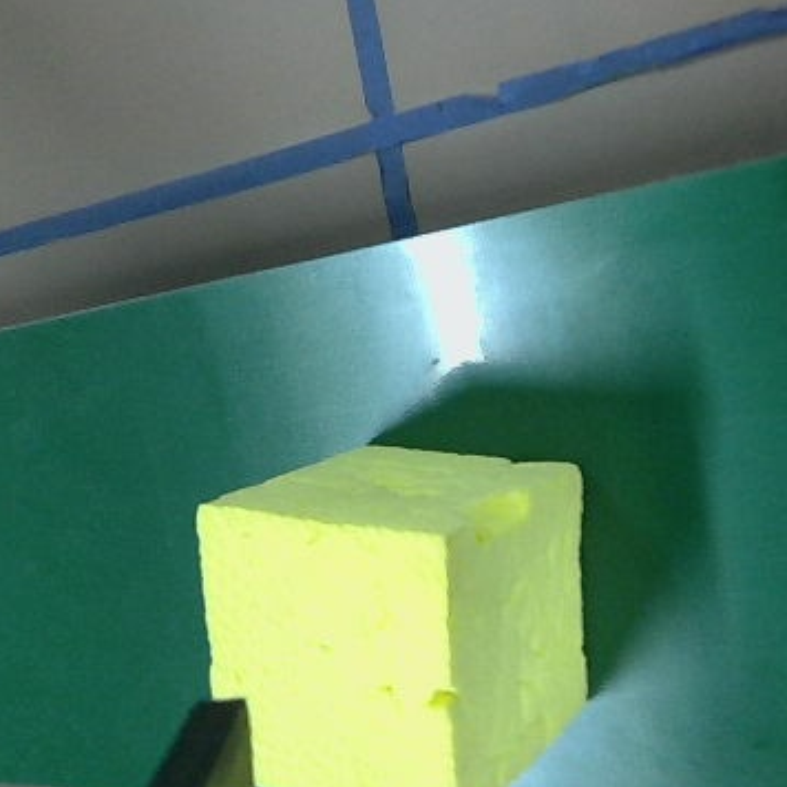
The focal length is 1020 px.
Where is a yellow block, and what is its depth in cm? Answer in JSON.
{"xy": [399, 633], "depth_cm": 19.8}
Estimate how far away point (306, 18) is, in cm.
33.2
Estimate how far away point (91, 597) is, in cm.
30.9
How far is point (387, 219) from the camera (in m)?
0.329
